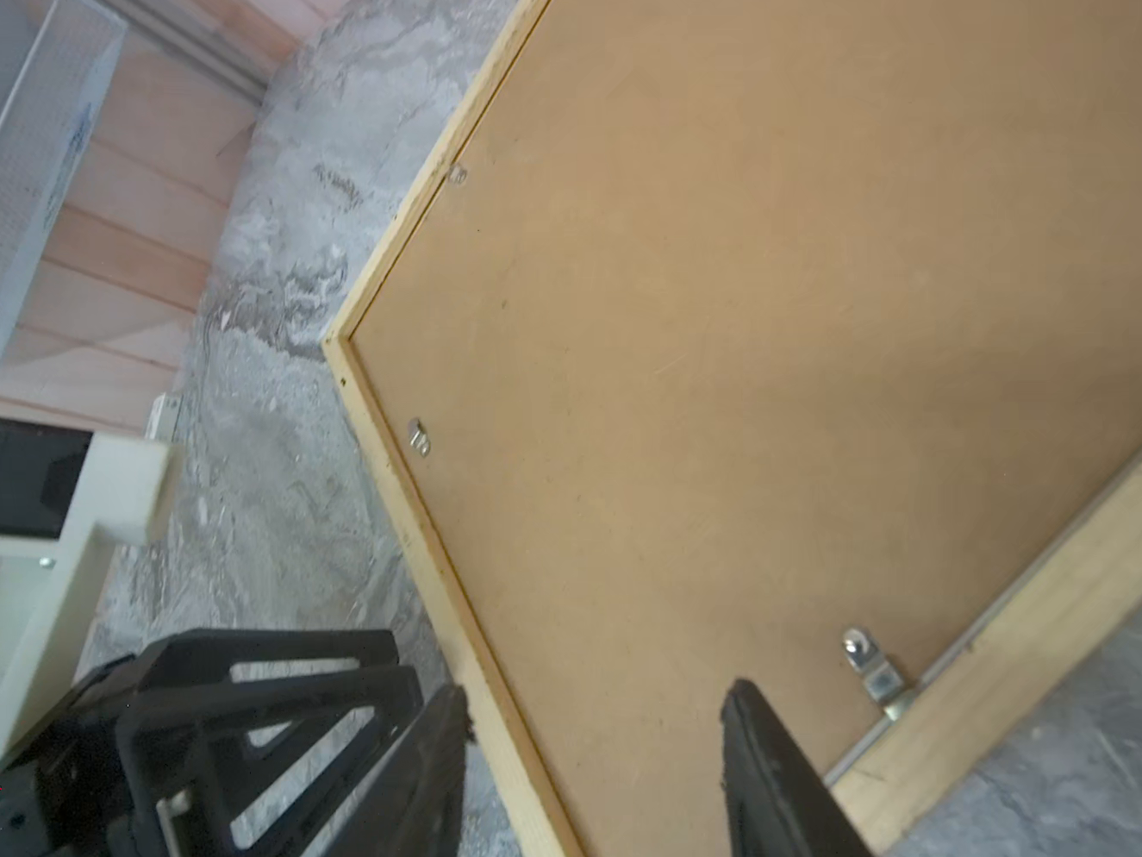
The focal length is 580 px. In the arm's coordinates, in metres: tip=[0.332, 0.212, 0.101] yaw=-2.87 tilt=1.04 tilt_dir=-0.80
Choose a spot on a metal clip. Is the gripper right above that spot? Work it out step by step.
Metal clip: at (888, 687)
Going straight down, the gripper lands at: (775, 684)
Offset right in the image ≈ 0.027 m
Offset up in the image ≈ 0.001 m
Image right, in the arm's axes = (cos(yaw), sin(yaw)) = (cos(-2.87), sin(-2.87)) = (-0.963, -0.268)
Image up, in the arm's axes = (-sin(yaw), cos(yaw)) = (0.268, -0.963)
Move = offset right * image right + offset up * image up = 0.027 * (-0.963, -0.268) + 0.001 * (0.268, -0.963) = (-0.026, -0.008) m
New position = tip + move = (0.332, 0.212) + (-0.026, -0.008) = (0.306, 0.204) m
Length of the move = sqrt((-0.026)^2 + (-0.008)^2) = 0.027 m
Lined up (within 0.02 m)? 0.027 >= 0.02, so no
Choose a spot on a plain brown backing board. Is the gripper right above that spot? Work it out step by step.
Plain brown backing board: at (911, 163)
Going straight down, the gripper lands at: (775, 684)
Offset right in the image ≈ 0.058 m
Offset up in the image ≈ 0.127 m
Image right, in the arm's axes = (cos(yaw), sin(yaw)) = (cos(-2.87), sin(-2.87)) = (-0.963, -0.268)
Image up, in the arm's axes = (-sin(yaw), cos(yaw)) = (0.268, -0.963)
Move = offset right * image right + offset up * image up = 0.058 * (-0.963, -0.268) + 0.127 * (0.268, -0.963) = (-0.022, -0.138) m
New position = tip + move = (0.332, 0.212) + (-0.022, -0.138) = (0.310, 0.074) m
Length of the move = sqrt((-0.022)^2 + (-0.138)^2) = 0.140 m
Lined up (within 0.02 m)? 0.140 >= 0.02, so no
